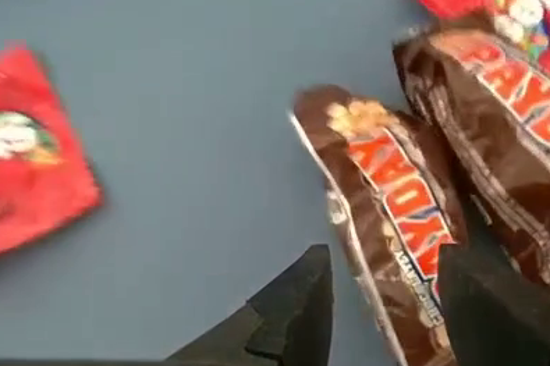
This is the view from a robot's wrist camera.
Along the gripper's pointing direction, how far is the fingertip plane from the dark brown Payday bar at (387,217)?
Around 0.7 inches to go.
